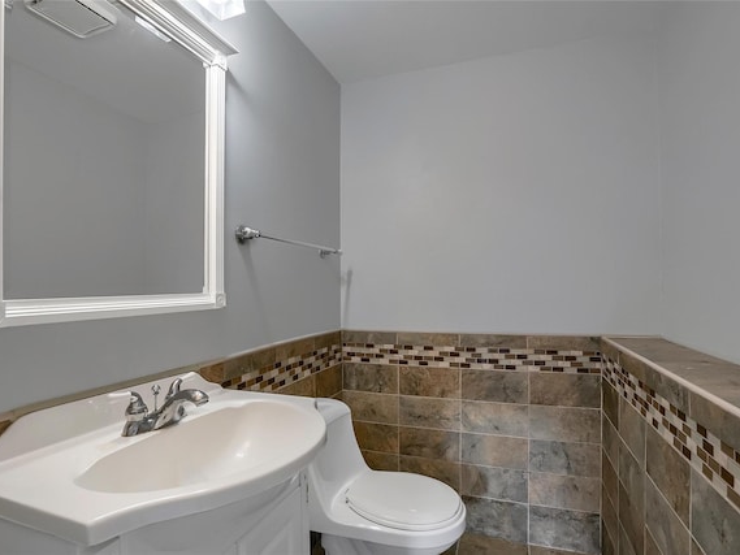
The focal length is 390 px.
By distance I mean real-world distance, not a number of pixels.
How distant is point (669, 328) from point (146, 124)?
2023 millimetres

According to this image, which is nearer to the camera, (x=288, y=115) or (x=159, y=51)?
(x=159, y=51)

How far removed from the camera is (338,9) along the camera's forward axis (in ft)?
5.14

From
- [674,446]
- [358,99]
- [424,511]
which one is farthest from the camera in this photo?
[358,99]

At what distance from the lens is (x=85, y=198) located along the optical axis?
92 centimetres

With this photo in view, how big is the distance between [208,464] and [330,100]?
1.77m

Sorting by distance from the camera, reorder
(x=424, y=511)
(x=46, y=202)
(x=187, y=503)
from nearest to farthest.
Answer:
(x=187, y=503), (x=46, y=202), (x=424, y=511)

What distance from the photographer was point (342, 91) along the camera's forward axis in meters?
2.15

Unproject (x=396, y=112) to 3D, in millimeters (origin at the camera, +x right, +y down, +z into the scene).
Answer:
(136, -869, 2044)

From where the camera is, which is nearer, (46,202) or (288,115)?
(46,202)

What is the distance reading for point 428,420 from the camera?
6.32 ft

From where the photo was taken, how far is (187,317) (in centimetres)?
114

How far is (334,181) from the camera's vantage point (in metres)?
2.07

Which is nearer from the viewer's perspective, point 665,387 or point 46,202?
point 46,202

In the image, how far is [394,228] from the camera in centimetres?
203

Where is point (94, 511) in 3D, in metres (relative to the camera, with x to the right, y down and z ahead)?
(-0.40, 0.34, 0.56)

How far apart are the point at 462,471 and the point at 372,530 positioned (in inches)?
28.8

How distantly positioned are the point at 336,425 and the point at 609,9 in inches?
78.4

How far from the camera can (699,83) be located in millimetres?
1321

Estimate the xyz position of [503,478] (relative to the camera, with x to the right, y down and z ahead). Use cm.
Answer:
(62, 93, 181)

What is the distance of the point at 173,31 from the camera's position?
1.12 m

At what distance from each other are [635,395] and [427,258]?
102 centimetres

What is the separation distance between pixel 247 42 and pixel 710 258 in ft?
5.73
